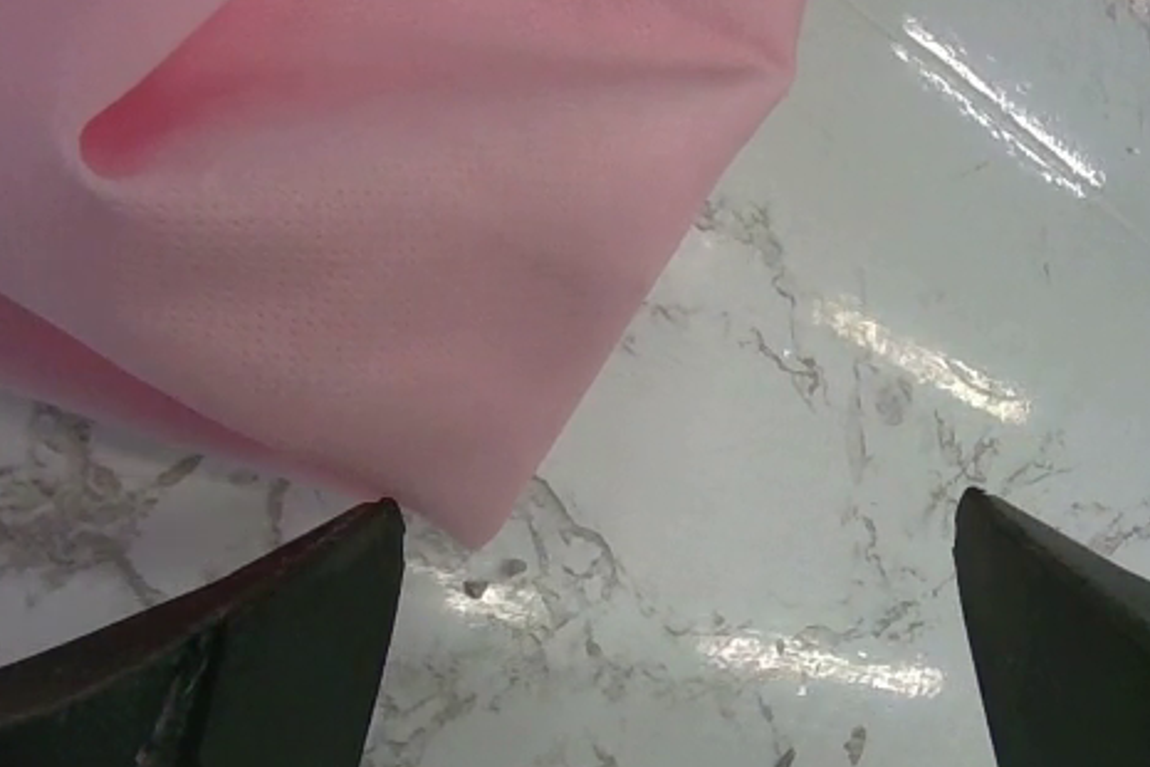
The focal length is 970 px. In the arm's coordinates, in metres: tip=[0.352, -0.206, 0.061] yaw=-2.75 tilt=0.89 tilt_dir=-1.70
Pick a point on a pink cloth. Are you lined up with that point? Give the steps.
Pink cloth: at (310, 124)
Going straight down, the gripper lands at: (539, 465)
Error right in the picture ~ -0.052 m
Error up in the picture ~ 0.055 m
Picture right, in the arm's axes = (cos(yaw), sin(yaw)) = (cos(-2.75), sin(-2.75)) = (-0.924, -0.382)
Picture up, in the arm's axes = (-sin(yaw), cos(yaw)) = (0.382, -0.924)
Move = error right * picture right + error up * picture up = -0.052 * (-0.924, -0.382) + 0.055 * (0.382, -0.924) = (0.069, -0.031) m
Target = tip + move = (0.352, -0.206) + (0.069, -0.031) = (0.421, -0.237) m
Distance to move = sqrt(0.069**2 + (-0.031)**2) = 0.076 m
Lined up (within 0.02 m)? 0.076 >= 0.02, so no
